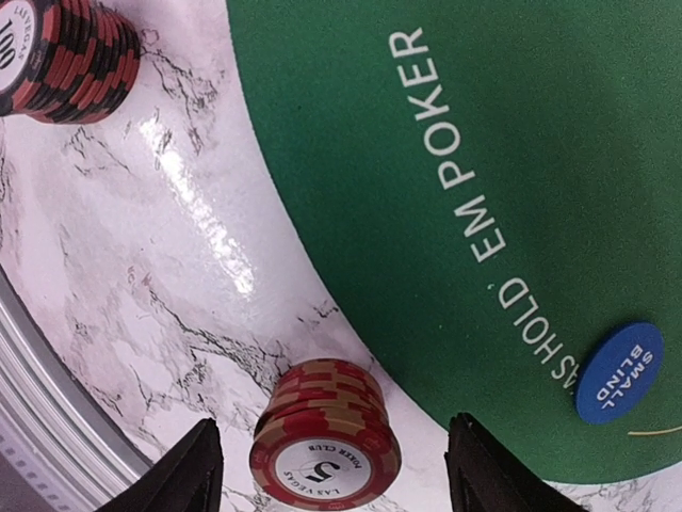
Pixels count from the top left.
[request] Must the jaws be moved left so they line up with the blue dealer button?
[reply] No
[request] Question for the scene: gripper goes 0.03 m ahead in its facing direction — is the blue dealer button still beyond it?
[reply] No
